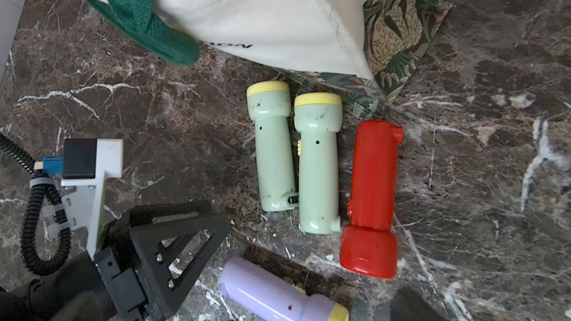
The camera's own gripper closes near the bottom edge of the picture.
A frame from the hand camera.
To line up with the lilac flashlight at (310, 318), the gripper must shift right.
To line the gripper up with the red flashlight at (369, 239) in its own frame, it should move 3.9 in right and 4.3 in down.
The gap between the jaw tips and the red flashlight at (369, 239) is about 7.9 in.
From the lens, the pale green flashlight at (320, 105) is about 11.8 in away.
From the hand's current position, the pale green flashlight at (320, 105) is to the right.
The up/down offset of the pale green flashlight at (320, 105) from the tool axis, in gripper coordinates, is 1.3 in down.
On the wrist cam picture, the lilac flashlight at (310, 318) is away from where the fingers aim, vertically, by 6.8 in down.
